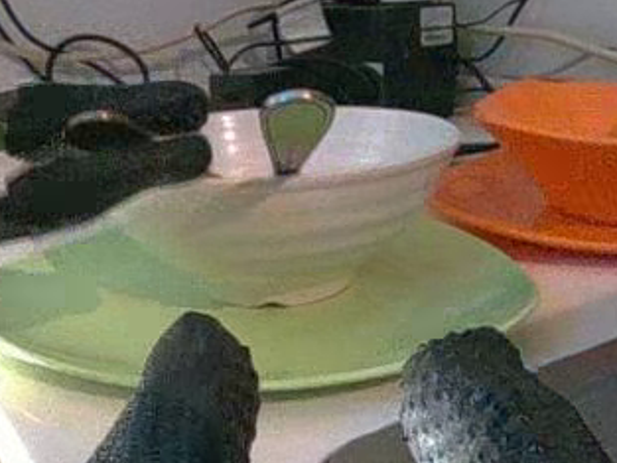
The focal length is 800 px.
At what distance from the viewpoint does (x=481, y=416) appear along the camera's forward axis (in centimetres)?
8.2

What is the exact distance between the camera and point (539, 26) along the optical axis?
711 millimetres

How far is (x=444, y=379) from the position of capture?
9.1 cm

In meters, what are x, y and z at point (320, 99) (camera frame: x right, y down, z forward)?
(0.003, -0.040, 0.245)

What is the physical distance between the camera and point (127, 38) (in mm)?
794

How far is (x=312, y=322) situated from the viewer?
306 mm

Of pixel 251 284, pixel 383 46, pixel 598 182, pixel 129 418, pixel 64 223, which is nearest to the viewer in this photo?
pixel 129 418

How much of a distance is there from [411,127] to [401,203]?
0.08m

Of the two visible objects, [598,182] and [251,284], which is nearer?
[251,284]

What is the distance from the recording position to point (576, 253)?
0.39 m

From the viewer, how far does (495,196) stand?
1.527 ft

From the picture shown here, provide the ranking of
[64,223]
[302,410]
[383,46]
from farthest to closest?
[383,46] > [302,410] > [64,223]

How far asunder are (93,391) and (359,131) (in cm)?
18.3

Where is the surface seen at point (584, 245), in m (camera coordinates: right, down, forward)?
(0.126, 0.007, 0.367)

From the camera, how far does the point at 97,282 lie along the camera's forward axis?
0.35 metres

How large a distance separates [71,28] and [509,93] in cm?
45.0

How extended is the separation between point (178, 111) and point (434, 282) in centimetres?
14.7

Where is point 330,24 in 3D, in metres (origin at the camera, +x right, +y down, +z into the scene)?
(0.019, -0.191, 0.754)

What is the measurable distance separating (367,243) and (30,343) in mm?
133

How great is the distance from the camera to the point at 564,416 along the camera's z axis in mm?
82

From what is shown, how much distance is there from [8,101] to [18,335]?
0.11 metres

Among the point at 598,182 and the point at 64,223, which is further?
the point at 598,182

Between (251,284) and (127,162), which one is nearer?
(127,162)
